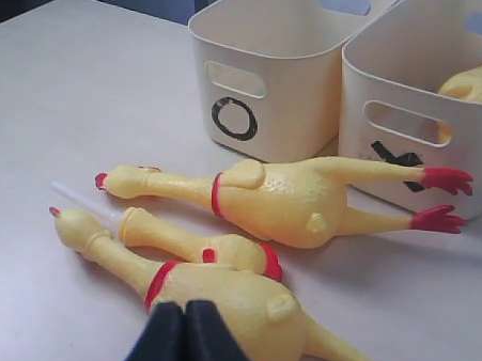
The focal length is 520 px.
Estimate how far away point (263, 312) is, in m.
0.37
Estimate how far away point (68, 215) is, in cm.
50.7
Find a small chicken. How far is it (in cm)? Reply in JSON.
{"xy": [291, 204], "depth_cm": 46.4}
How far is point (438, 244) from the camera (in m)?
0.51
